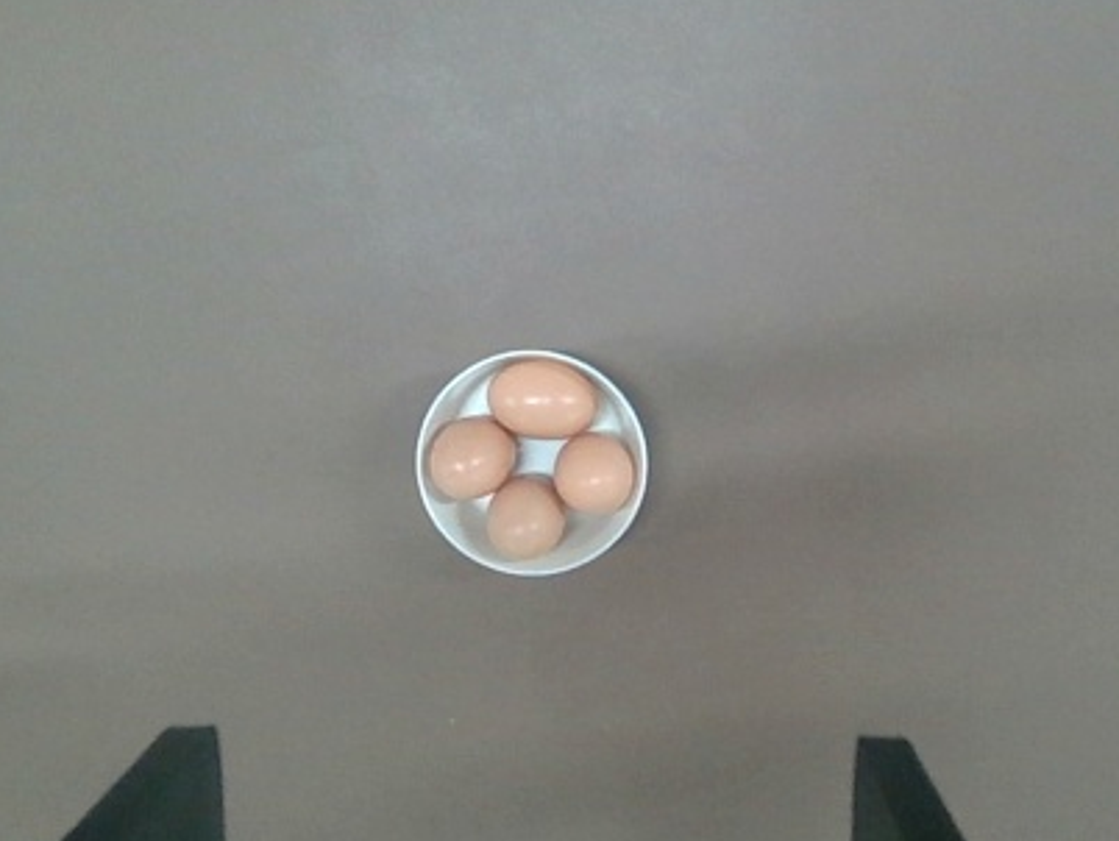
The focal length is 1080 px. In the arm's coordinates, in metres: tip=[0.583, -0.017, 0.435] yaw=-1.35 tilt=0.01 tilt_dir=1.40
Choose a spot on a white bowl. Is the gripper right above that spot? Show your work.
White bowl: at (460, 522)
Going straight down, the gripper lands at: (599, 394)
Error right in the image: about -0.074 m
Error up in the image: about -0.066 m
Image right, in the arm's axes = (cos(yaw), sin(yaw)) = (cos(-1.35), sin(-1.35)) = (0.219, -0.976)
Image up, in the arm's axes = (-sin(yaw), cos(yaw)) = (0.976, 0.219)
Move = error right * image right + error up * image up = -0.074 * (0.219, -0.976) + (-0.066) * (0.976, 0.219) = (-0.081, 0.058) m
Goal = tip + move = (0.583, -0.017) + (-0.081, 0.058) = (0.502, 0.041) m
Distance to move = sqrt((-0.081)^2 + 0.058^2) = 0.100 m
Lined up (within 0.02 m)? 0.100 >= 0.02, so no
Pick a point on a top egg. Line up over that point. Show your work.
Top egg: at (541, 396)
Going straight down, the gripper lands at: (599, 394)
Error right in the image: about -0.029 m
Error up in the image: about 0.001 m
Image right, in the arm's axes = (cos(yaw), sin(yaw)) = (cos(-1.35), sin(-1.35)) = (0.219, -0.976)
Image up, in the arm's axes = (-sin(yaw), cos(yaw)) = (0.976, 0.219)
Move = error right * image right + error up * image up = -0.029 * (0.219, -0.976) + 0.001 * (0.976, 0.219) = (-0.005, 0.029) m
Goal = tip + move = (0.583, -0.017) + (-0.005, 0.029) = (0.578, 0.012) m
Distance to move = sqrt((-0.005)^2 + 0.029^2) = 0.029 m
Lined up before the move (within 0.02 m)? 0.029 >= 0.02, so no
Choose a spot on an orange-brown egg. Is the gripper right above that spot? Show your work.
Orange-brown egg: at (530, 522)
Going straight down, the gripper lands at: (599, 394)
Error right in the image: about -0.036 m
Error up in the image: about -0.063 m
Image right, in the arm's axes = (cos(yaw), sin(yaw)) = (cos(-1.35), sin(-1.35)) = (0.219, -0.976)
Image up, in the arm's axes = (-sin(yaw), cos(yaw)) = (0.976, 0.219)
Move = error right * image right + error up * image up = -0.036 * (0.219, -0.976) + (-0.063) * (0.976, 0.219) = (-0.069, 0.021) m
Goal = tip + move = (0.583, -0.017) + (-0.069, 0.021) = (0.514, 0.004) m
Distance to move = sqrt((-0.069)^2 + 0.021^2) = 0.072 m
Lined up (within 0.02 m)? 0.072 >= 0.02, so no
